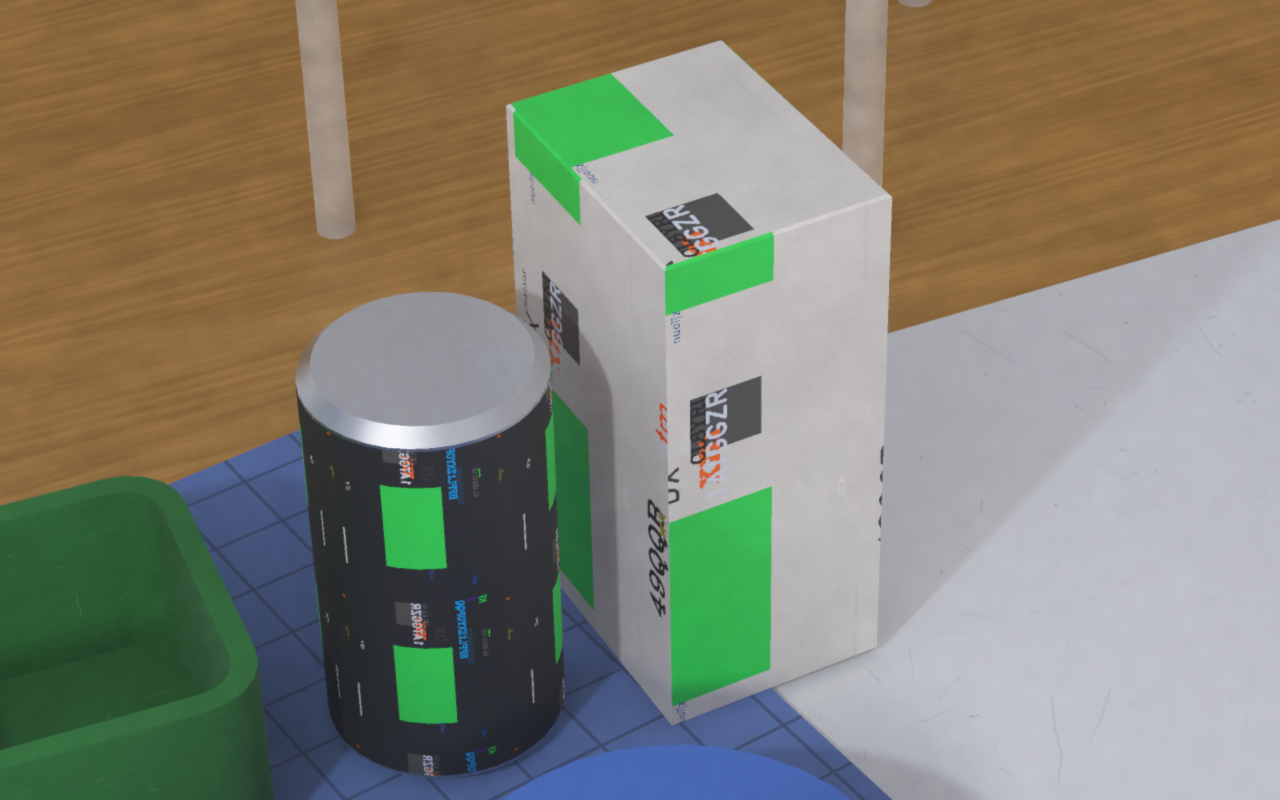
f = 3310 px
**Which is further into the scene, the surface at (301, 528) or the can at pixel (434, 531)? Return JSON.**
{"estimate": "surface at (301, 528)"}

**How far from the camera would you say the surface at (410, 287) is? Measure in inches. Return JSON.**
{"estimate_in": 91.9}

**How far apart are the can at pixel (434, 531) and the surface at (439, 538) in real space, point to point? Measure in inches. Return JSON.**
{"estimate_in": 0.1}

**Report the depth value at the box at pixel (707, 371). Measure in inches. Return JSON.**
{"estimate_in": 33.5}

**Tell me: the surface at (439, 538) or the surface at (45, 491), which is nearer the camera? Return JSON.**
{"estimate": "surface at (439, 538)"}

**What's the z-distance of the surface at (837, 748) from the camera? Measure in inches. Return JSON.**
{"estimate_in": 36.0}

**What's the distance from my viewpoint to the surface at (411, 300)? Measure in inches. Return JSON.**
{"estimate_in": 34.4}

**Estimate the distance between the camera and the surface at (581, 321). Measure in inches. Return JSON.**
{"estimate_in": 34.9}

